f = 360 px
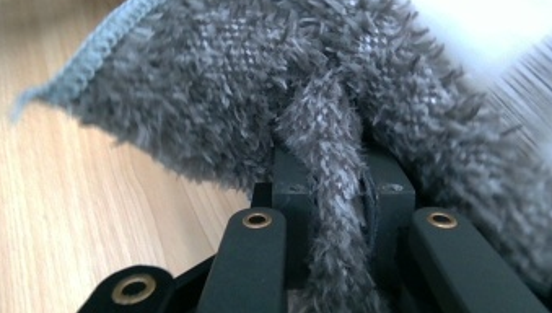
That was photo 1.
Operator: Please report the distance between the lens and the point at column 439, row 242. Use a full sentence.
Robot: In camera coordinates, the point at column 439, row 242 has a depth of 2.5 inches.
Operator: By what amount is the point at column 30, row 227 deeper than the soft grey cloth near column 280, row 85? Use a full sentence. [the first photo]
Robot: Behind the soft grey cloth near column 280, row 85, at a greater camera distance, sits the point at column 30, row 227, by 4.0 inches.
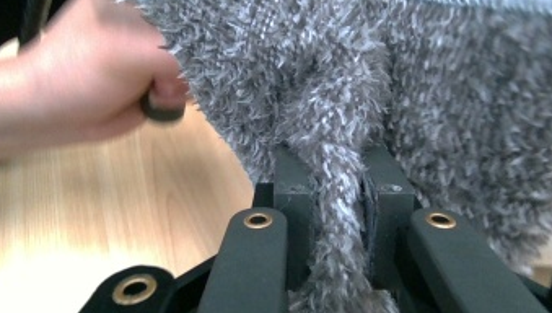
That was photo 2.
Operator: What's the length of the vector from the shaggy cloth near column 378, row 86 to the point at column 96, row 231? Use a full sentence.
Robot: The Euclidean distance from the shaggy cloth near column 378, row 86 to the point at column 96, row 231 measures 8.8 inches.
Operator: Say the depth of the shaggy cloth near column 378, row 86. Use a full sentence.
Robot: From where the picture was taken, the shaggy cloth near column 378, row 86 is about 3.7 inches away.
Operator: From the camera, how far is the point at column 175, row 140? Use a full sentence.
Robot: Measured from the camera, the point at column 175, row 140 is 11.1 inches away.
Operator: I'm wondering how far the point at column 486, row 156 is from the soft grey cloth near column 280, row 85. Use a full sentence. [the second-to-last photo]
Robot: As the crow flies, the soft grey cloth near column 280, row 85 to the point at column 486, row 156 is 2.1 inches.
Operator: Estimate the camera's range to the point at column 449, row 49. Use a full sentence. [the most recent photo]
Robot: The distance between the lens and the point at column 449, row 49 is 3.7 inches.
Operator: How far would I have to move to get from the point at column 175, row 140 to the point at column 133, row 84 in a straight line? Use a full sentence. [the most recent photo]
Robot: The distance separating the point at column 175, row 140 and the point at column 133, row 84 is roughly 4.7 inches.
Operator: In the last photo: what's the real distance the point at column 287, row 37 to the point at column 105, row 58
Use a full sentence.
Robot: The vector from the point at column 287, row 37 to the point at column 105, row 58 has a length of 4.0 inches.
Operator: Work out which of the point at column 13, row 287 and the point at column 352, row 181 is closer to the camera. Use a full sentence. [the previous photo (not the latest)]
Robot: The point at column 13, row 287 and the point at column 352, row 181 differ in depth, and the closer of them is the point at column 352, row 181.
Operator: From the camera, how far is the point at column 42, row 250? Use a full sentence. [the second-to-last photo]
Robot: The image puts the point at column 42, row 250 at a depth of 7.4 inches.
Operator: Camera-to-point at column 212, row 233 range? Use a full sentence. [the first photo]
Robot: The camera sees the point at column 212, row 233 at a depth of 6.9 inches.
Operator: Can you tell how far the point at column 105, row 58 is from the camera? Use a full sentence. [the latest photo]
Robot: The distance from the camera to the point at column 105, row 58 is 6.1 inches.
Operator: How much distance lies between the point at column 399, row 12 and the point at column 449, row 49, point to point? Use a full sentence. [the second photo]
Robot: The distance from the point at column 399, row 12 to the point at column 449, row 49 is 0.7 inches.
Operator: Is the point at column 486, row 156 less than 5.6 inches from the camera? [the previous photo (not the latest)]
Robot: yes
